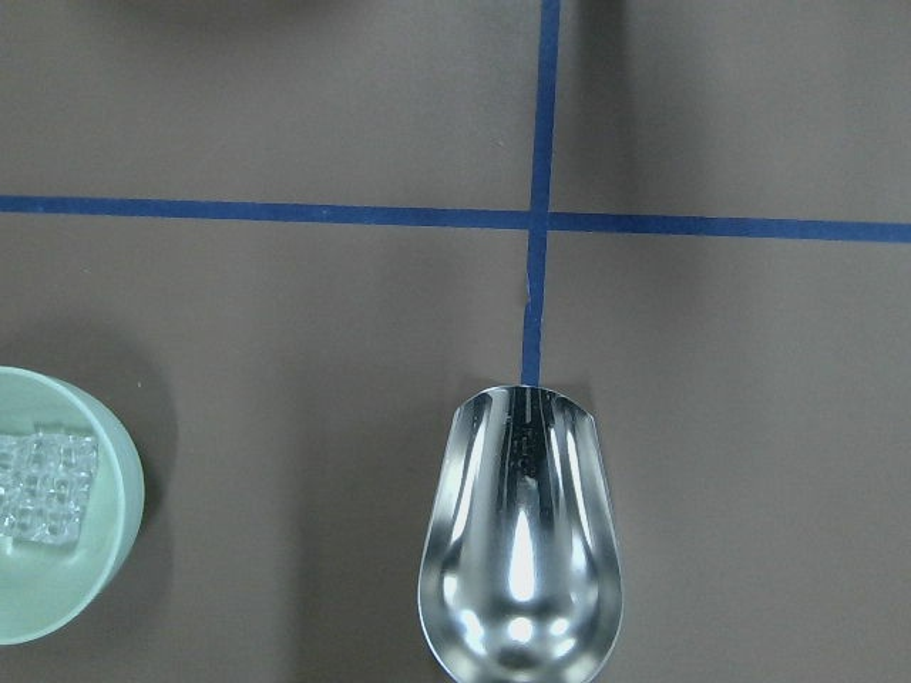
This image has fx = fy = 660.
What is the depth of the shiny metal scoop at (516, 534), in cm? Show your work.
Actual span ~ 9.4 cm
Opposite edges: (427, 534), (615, 534)
Span in pixels = 615 - 427 = 188 px
Distance = focal length * actual span / span in pixels = 660 * 9.4 / 188 = 33.0 cm
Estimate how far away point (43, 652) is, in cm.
37.7
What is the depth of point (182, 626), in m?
0.369
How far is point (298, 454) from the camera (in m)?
0.367
